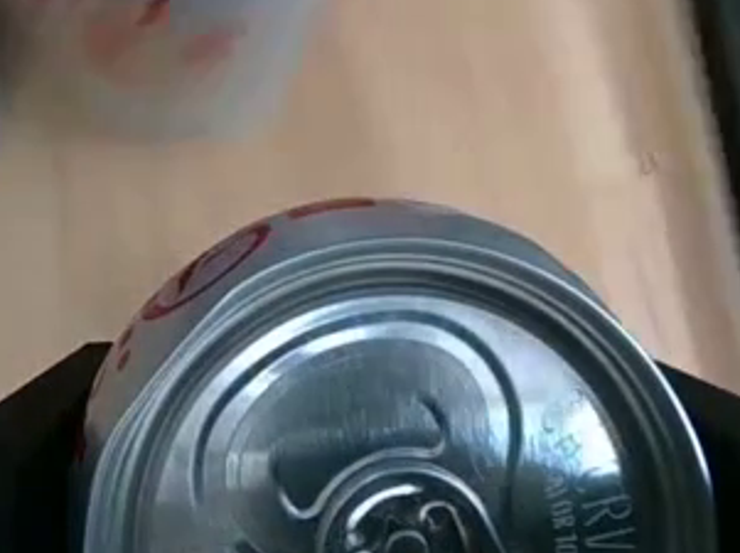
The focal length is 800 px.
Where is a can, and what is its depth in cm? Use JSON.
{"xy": [394, 473], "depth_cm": 7.6}
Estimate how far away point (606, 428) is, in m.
0.078
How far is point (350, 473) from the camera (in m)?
0.076
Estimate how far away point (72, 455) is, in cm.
7.8
